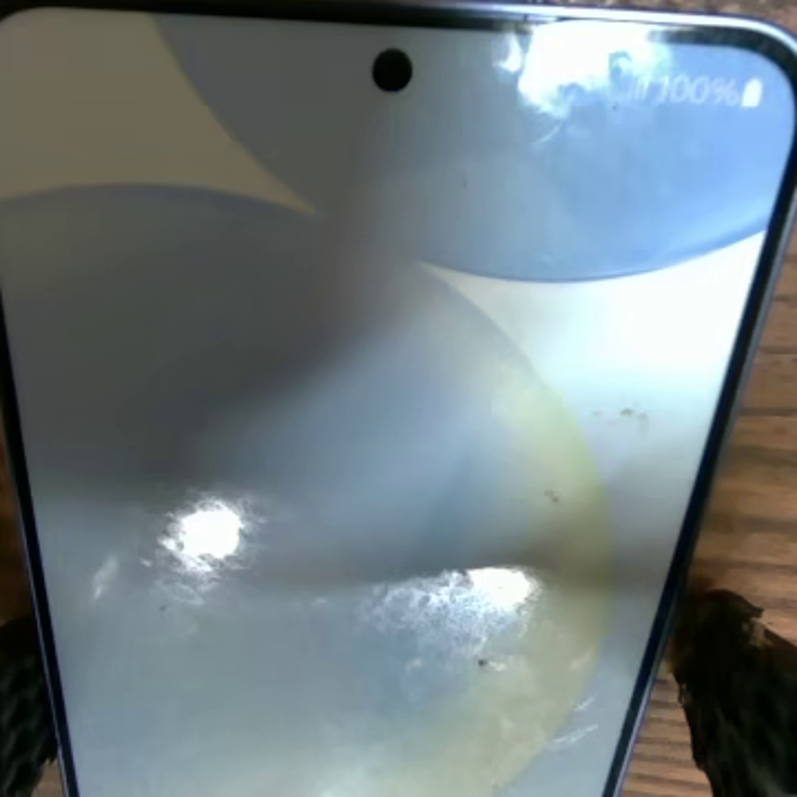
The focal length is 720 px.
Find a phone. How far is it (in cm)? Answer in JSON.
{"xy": [370, 419], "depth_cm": 7.4}
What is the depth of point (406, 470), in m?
0.077
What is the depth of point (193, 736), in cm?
9.1
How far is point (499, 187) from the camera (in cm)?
6.5
